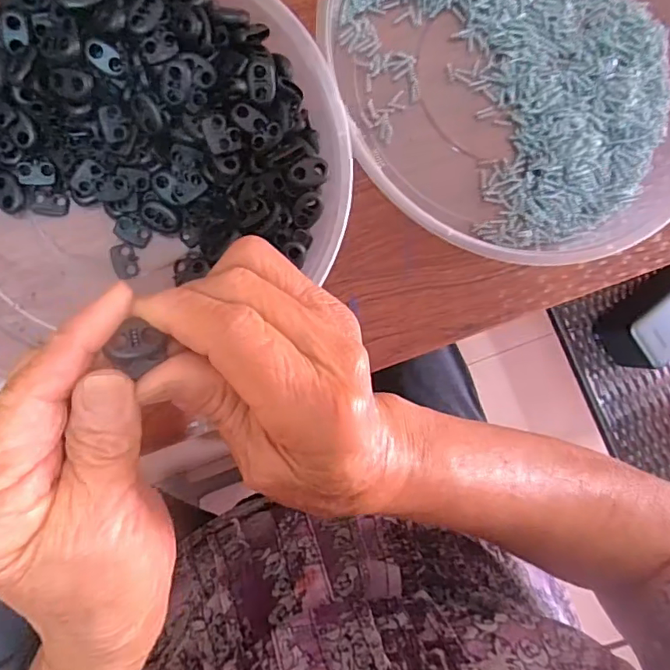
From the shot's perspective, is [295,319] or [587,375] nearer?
[295,319]

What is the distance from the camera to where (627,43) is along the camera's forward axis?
0.318 meters

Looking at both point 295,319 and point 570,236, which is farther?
point 570,236

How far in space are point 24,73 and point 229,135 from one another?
0.098 m

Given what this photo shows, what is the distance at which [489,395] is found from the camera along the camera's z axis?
0.921m

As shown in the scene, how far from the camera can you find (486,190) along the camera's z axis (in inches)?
12.15

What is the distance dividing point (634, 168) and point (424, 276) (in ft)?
0.492

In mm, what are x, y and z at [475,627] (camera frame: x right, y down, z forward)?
(61, 128, 244)

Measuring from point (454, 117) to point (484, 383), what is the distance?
26.64 inches

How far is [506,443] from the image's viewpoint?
0.260m

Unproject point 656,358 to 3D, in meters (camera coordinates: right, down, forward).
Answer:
(0.310, 0.020, 0.531)

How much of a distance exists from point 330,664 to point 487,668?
6.7cm

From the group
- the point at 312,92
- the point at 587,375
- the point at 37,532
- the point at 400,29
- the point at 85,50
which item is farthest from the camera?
the point at 587,375

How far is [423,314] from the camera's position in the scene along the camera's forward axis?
0.991 ft

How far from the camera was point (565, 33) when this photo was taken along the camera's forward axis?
0.317m

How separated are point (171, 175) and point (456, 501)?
206 mm

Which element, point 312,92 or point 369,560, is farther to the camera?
point 369,560

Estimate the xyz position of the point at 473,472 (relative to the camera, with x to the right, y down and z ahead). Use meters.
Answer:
(0.060, 0.059, 0.239)

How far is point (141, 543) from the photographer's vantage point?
0.171 meters

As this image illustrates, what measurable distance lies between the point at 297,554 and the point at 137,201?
220mm

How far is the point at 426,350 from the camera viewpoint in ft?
0.991

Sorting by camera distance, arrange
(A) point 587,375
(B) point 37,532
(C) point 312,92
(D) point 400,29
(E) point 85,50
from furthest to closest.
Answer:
(A) point 587,375, (D) point 400,29, (C) point 312,92, (E) point 85,50, (B) point 37,532

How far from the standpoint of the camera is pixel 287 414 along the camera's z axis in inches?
6.34
